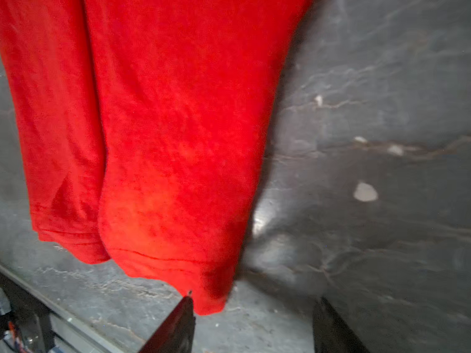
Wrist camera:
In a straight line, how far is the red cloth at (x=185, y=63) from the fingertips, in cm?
10.5

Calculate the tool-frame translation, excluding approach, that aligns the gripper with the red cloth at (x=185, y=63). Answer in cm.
left by 3.0; up by 9.1

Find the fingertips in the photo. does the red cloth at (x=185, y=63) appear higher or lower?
higher

